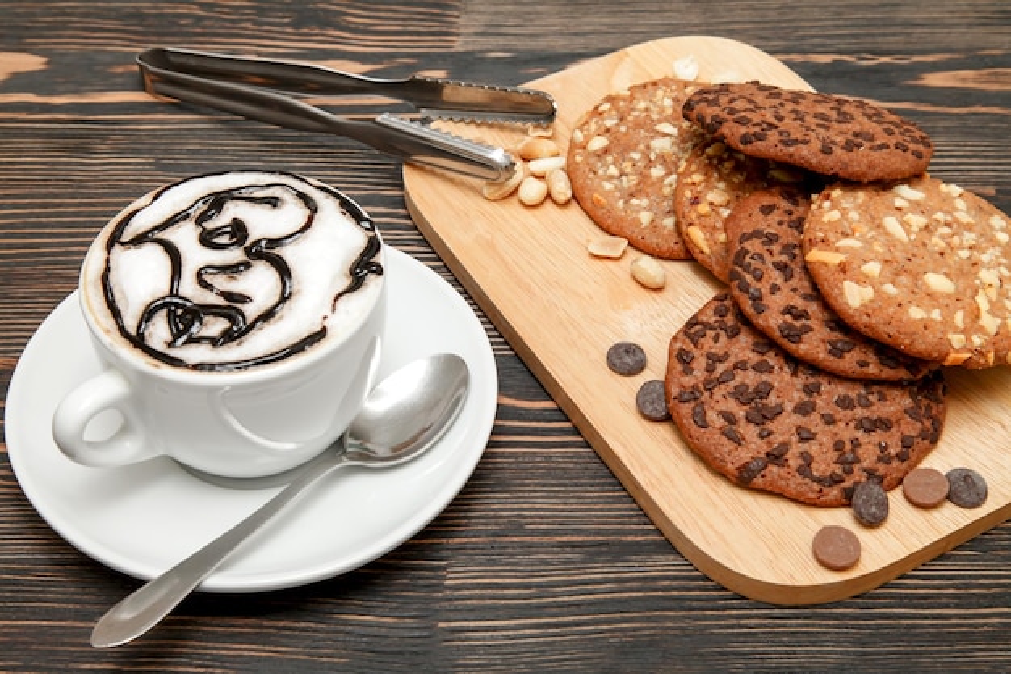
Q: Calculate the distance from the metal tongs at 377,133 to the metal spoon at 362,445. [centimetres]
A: Around 17.4 centimetres, point to point.
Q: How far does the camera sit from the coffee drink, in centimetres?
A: It's about 51.2 centimetres away.
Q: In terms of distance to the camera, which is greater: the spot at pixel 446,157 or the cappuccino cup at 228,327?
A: the spot at pixel 446,157
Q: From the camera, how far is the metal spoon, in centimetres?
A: 53.4 centimetres.
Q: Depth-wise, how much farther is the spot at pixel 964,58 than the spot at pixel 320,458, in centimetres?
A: 21.7 centimetres behind.
